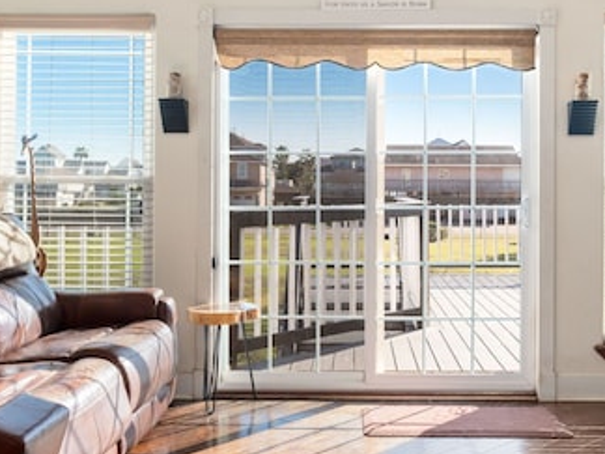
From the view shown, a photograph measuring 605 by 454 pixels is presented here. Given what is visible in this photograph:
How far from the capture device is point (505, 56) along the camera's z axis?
3832 millimetres

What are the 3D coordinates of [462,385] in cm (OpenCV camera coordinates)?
(92, 90, 403)

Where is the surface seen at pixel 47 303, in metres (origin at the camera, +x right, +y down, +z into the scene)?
(-1.23, 0.37, 3.65)

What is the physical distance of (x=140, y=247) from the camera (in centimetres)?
418

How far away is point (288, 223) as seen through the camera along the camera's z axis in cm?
419

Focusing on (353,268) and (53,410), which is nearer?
(53,410)

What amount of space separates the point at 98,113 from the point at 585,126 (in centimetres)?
273

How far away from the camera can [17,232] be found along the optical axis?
3635 millimetres

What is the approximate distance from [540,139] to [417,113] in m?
0.72

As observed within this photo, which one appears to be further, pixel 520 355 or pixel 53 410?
pixel 520 355

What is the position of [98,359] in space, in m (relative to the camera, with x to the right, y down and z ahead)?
(-0.78, 0.51, 2.89)

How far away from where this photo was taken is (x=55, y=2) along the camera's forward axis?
160 inches

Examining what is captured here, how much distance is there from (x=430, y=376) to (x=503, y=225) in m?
0.97

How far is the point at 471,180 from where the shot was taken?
4.04 meters

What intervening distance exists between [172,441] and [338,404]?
95 centimetres

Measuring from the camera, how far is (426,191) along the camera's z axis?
4081mm

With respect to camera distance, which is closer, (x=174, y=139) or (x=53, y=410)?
(x=53, y=410)

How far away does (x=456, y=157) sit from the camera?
4037mm

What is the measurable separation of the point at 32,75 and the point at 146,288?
140 cm

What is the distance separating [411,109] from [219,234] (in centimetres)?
133

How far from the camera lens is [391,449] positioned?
3256 millimetres
